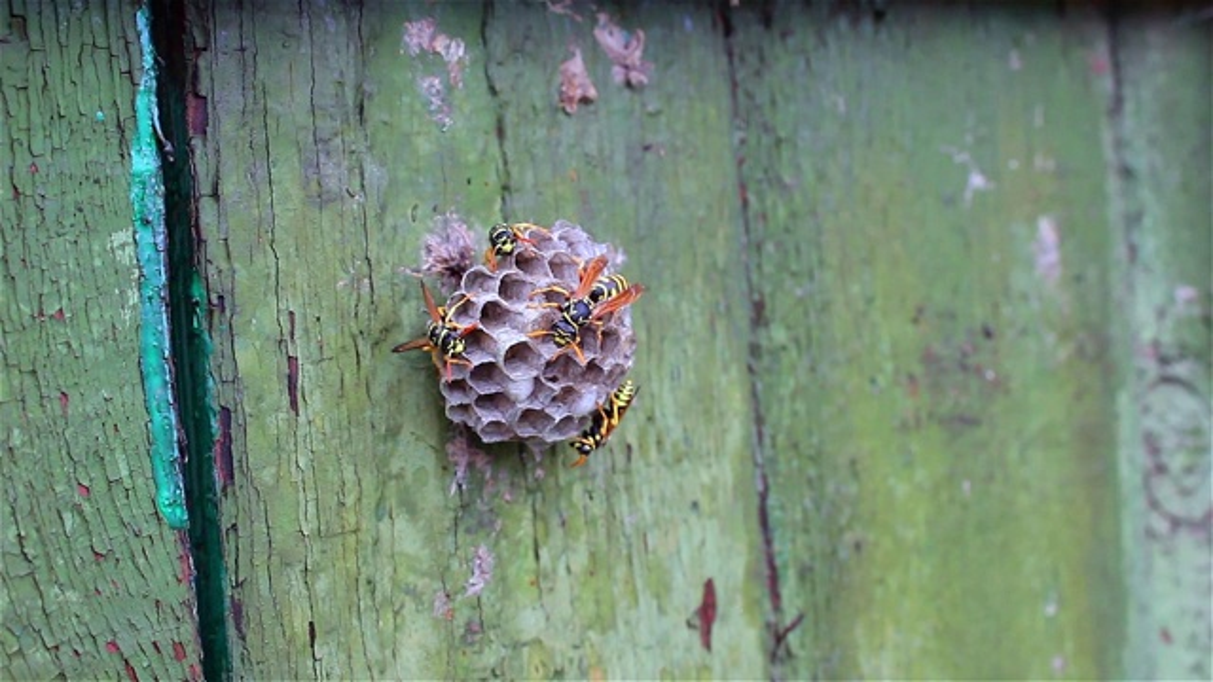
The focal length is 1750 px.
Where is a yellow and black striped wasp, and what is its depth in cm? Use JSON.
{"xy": [586, 304], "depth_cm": 26.6}
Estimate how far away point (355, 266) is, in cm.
26.3
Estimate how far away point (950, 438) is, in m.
0.335
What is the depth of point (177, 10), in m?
0.252
